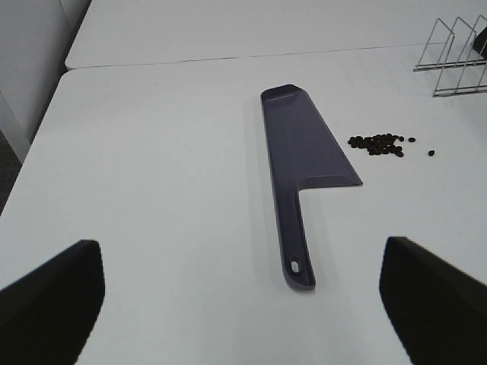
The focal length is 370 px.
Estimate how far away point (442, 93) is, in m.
0.616
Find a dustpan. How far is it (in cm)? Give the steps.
Pixel: (300, 152)
Edges: (272, 190), (360, 180)
Size in the image = √((360 − 272)² + (190 − 180)²) = 89 px
Real size ≈ 11.7 cm
Depth = focal length × real size ÷ size in the image = 370 × 11.7 ÷ 89 = 48.6 cm
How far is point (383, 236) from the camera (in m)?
0.431
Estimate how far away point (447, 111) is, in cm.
58.5
